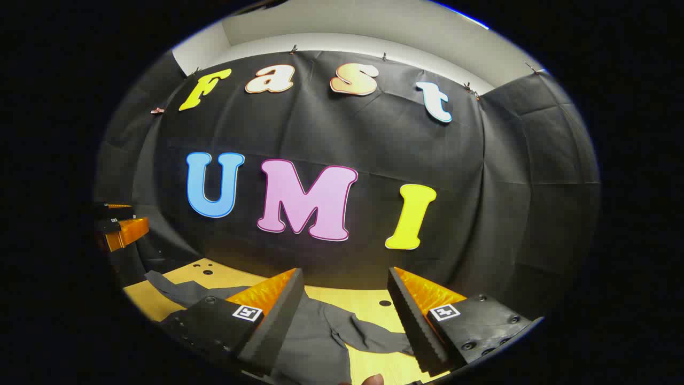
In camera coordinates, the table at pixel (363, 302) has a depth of 58.2 cm.
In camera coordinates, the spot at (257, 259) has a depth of 64.4 cm.
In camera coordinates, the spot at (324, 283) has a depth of 68.0 cm.
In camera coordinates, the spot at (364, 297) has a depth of 62.1 cm.
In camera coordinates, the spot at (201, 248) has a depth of 62.4 cm.
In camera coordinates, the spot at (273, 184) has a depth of 58.7 cm.
